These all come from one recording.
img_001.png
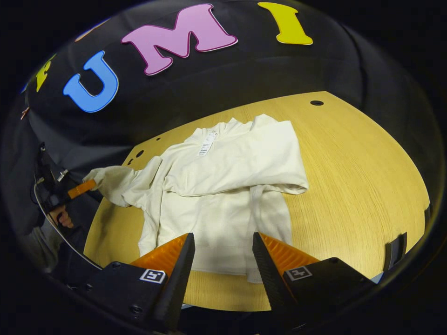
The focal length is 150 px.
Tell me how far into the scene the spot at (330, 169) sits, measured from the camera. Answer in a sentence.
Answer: From where the picture was taken, the spot at (330, 169) is about 254 mm away.
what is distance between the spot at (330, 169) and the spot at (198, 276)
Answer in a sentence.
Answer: The straight-line distance between the spot at (330, 169) and the spot at (198, 276) is 353 mm.
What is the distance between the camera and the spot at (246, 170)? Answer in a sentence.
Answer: The z-distance from the camera to the spot at (246, 170) is 317 mm.
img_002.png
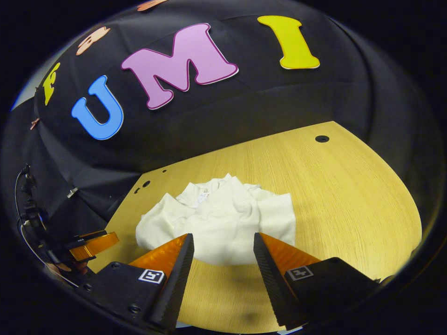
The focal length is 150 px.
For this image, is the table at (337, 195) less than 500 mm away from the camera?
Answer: yes
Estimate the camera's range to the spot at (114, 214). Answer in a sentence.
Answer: Along the camera's viewing axis, the spot at (114, 214) is 578 mm out.
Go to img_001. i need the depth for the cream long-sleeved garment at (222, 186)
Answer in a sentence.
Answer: Along the camera's viewing axis, the cream long-sleeved garment at (222, 186) is 310 mm out.
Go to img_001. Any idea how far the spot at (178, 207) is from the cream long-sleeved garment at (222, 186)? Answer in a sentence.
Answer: The spot at (178, 207) and the cream long-sleeved garment at (222, 186) sit about 128 mm from each other.
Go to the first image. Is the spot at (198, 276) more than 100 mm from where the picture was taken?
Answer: yes
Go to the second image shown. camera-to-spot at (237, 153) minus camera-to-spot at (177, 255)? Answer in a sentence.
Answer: The difference in camera distance, the spot at (237, 153) minus the spot at (177, 255), is 504 mm.
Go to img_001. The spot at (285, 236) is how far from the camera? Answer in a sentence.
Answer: Relative to the camera, the spot at (285, 236) sits at a depth of 196 mm.
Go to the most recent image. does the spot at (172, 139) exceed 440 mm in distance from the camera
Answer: yes
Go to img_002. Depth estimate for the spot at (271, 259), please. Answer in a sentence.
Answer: The estimated depth of the spot at (271, 259) from the camera is 87 mm.
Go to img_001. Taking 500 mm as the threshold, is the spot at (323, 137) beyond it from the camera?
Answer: no
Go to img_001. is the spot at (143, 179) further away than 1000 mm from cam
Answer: no
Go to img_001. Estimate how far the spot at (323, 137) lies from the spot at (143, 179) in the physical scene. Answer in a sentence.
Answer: The real-world distance between the spot at (143, 179) and the spot at (323, 137) is approximately 547 mm.
